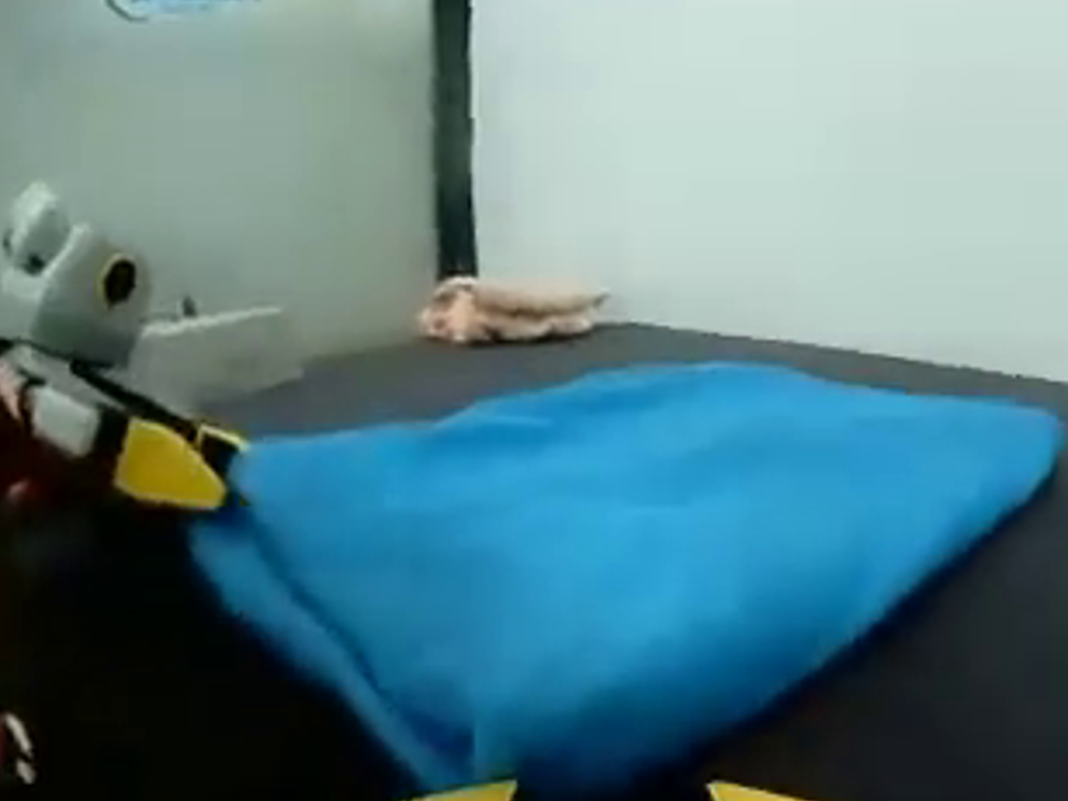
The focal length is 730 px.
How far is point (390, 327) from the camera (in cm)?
112.6
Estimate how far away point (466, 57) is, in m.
1.05
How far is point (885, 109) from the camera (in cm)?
61.2
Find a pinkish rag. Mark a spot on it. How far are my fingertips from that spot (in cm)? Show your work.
Where the fingertips would meet: pixel (684, 745), depth ≈ 12.8 cm
Pinkish rag: pixel (507, 310), depth ≈ 78.3 cm
Ahead = object depth - fingertip depth = 78.3 - 12.8 = 65.5 cm
Right of the fingertips ≈ -13.7 cm
Down from the fingertips ≈ -20.4 cm
Distance = √(ahead² + right² + down²) = √(65.5² + (-13.7)² + (-20.4)²) = 70.0 cm
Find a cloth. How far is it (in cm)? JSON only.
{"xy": [629, 539], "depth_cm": 20.6}
